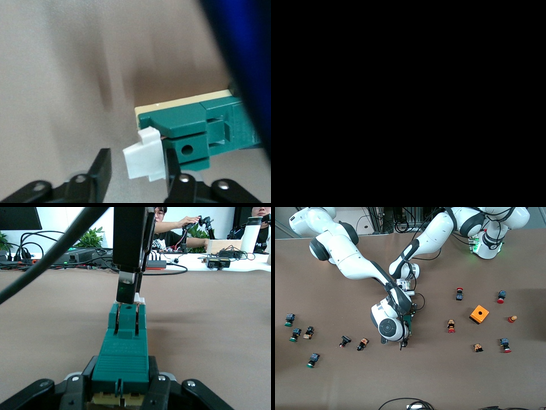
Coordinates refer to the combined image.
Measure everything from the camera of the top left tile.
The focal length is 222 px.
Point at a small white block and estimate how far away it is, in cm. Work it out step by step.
Pixel: (144, 161)
Endpoints: (139, 130), (146, 176)
Size in pixels = √((146 − 139)² + (176 − 130)²) = 47 px
Physical size ≈ 3.3 cm
Distance from the camera = focal length × physical size ÷ size in pixels = 222 × 3.3 ÷ 47 = 15.6 cm
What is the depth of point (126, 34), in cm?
17.5
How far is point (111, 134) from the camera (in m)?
0.194
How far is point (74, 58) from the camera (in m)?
0.173
